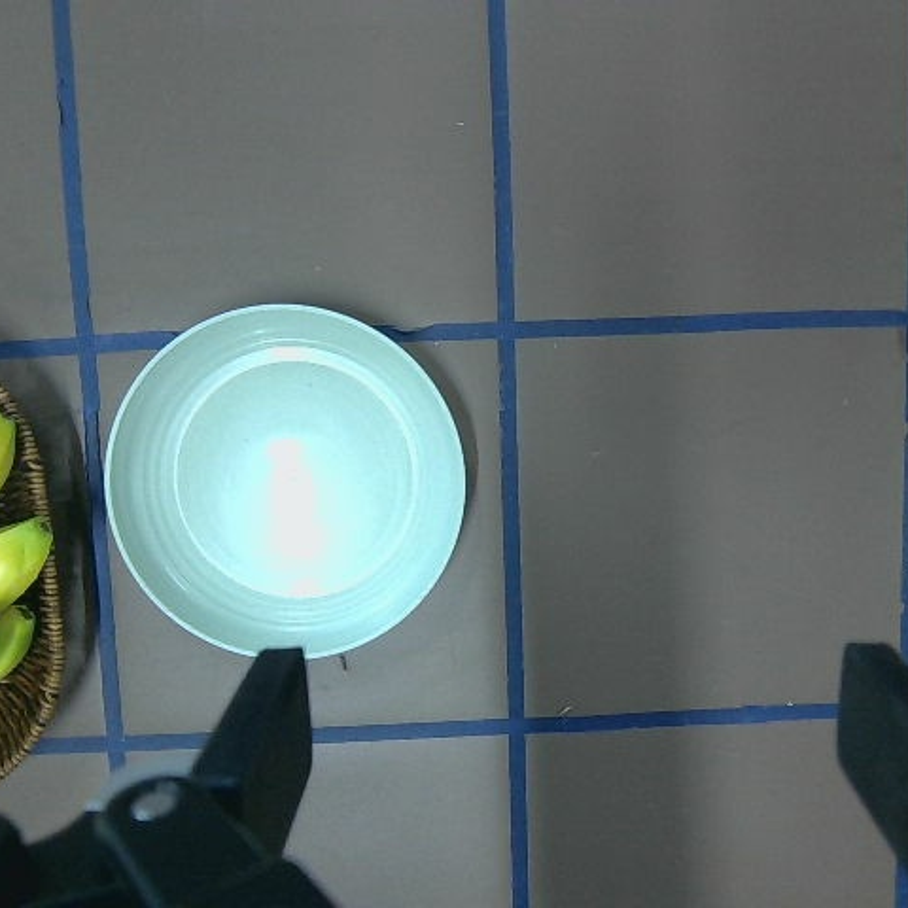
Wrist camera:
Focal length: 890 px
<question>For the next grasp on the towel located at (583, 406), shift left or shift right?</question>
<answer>I'd need a view that shows the towel, and this one doesn't.</answer>
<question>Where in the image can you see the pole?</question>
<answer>This photo doesn't show any pole.</answer>
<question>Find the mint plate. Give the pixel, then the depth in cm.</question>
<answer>(282, 481), 50.8 cm</answer>
